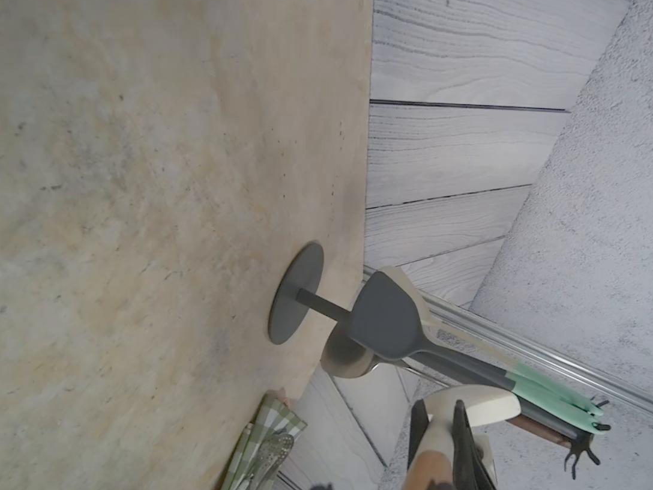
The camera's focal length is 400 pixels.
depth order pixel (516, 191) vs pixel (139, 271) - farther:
pixel (516, 191)
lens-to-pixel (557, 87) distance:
0.440 m
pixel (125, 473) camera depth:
0.345 m
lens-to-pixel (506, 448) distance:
0.741 m
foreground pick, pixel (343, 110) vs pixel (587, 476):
pixel (343, 110)
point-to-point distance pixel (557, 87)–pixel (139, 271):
0.456 m
